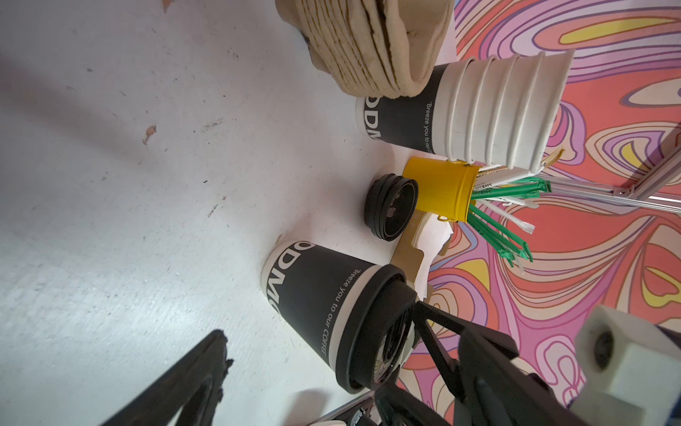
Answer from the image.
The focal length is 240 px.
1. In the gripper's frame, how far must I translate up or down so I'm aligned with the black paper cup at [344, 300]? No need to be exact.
In the gripper frame, the vertical correction needed to align with the black paper cup at [344, 300] is 4 cm down.
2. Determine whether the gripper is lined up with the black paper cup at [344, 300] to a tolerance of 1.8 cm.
nope
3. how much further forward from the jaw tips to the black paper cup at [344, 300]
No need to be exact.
The black paper cup at [344, 300] is 6 cm ahead.
